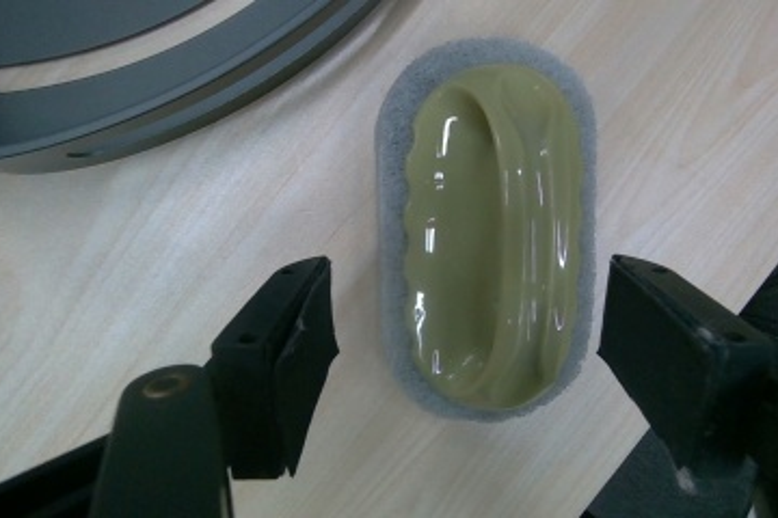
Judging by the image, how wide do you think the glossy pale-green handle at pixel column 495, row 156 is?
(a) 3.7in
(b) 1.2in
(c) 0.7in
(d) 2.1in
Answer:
(d)
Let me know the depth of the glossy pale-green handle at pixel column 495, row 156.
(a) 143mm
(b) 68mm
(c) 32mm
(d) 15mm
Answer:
(a)
